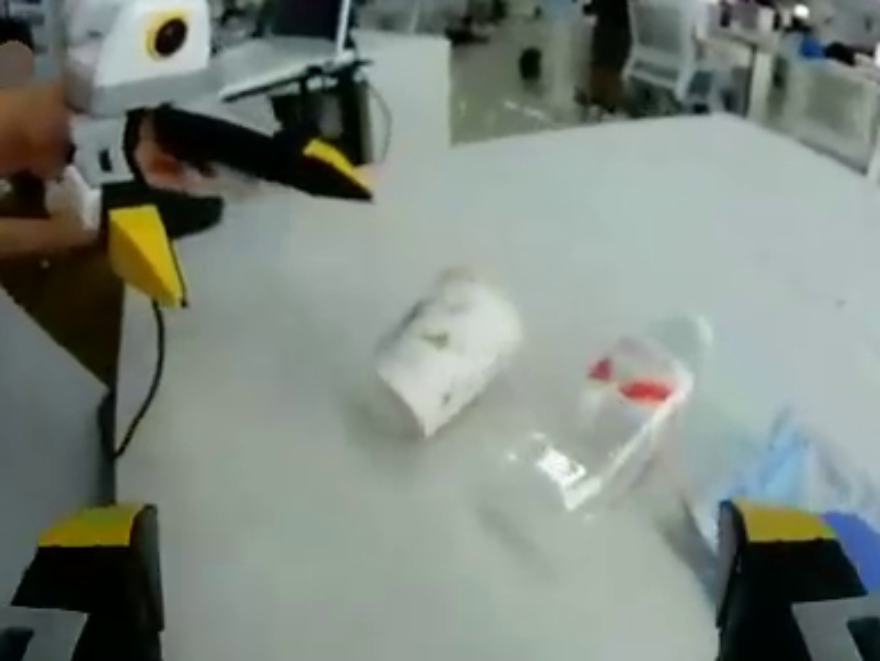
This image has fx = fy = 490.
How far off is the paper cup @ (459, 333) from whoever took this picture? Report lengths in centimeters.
25.7 centimeters.
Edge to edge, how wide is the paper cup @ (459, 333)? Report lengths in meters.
0.059 meters.
